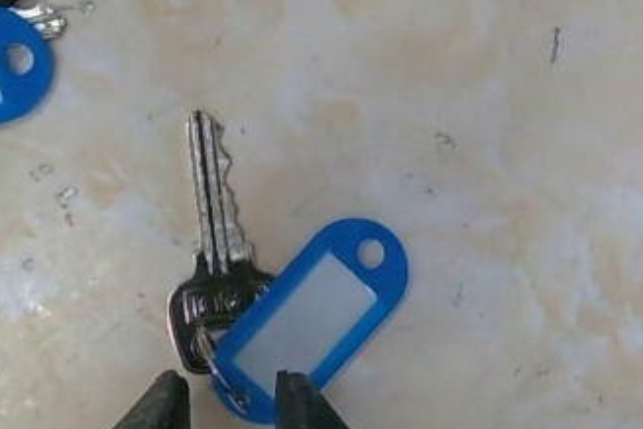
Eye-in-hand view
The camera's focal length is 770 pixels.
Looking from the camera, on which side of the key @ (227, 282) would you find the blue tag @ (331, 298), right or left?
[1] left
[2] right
[2] right

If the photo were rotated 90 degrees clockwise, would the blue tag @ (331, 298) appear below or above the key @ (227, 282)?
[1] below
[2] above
[1] below

